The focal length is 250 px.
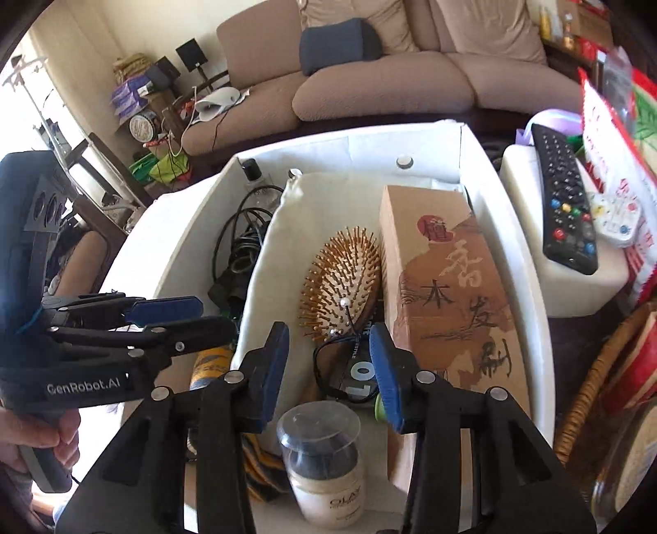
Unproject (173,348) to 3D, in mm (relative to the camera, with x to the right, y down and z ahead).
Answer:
(-75, 41, 103)

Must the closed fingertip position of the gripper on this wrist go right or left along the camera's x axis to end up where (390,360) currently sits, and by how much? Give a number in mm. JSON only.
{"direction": "right", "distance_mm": 23}

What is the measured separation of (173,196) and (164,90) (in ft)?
4.73

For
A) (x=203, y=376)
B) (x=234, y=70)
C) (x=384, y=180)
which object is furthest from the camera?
(x=234, y=70)

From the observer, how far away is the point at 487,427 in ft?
0.17

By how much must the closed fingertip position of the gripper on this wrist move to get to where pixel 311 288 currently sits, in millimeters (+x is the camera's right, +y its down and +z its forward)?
(-14, -15, 90)

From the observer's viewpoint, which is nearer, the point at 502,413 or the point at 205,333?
the point at 502,413

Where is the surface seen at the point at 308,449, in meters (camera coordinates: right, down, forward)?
(-0.010, 0.097, 0.107)

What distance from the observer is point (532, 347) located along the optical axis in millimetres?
110

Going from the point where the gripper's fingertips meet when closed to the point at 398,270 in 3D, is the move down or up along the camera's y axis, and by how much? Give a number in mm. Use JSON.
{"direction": "up", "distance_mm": 32}

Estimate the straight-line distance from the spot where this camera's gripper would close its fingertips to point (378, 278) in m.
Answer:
0.09

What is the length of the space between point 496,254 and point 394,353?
0.491 feet

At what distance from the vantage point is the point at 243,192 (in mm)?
331

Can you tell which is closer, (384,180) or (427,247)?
(427,247)

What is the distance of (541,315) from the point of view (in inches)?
4.34

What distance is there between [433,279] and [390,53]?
1194mm

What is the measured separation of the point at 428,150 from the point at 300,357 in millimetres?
268

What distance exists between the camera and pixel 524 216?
0.16 meters

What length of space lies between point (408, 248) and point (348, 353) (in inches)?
3.57

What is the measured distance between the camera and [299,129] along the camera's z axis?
2.788ft

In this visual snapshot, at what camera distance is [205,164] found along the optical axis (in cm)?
105.9

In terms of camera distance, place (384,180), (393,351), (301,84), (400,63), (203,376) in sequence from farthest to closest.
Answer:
(301,84) → (400,63) → (384,180) → (203,376) → (393,351)

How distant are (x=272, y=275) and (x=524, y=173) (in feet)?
0.83

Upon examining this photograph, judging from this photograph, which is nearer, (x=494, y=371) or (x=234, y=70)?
(x=494, y=371)

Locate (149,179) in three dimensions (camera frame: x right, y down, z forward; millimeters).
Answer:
(-1185, -567, 1323)

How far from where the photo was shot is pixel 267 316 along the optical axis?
19.1 centimetres

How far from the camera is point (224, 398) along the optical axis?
2.64 inches
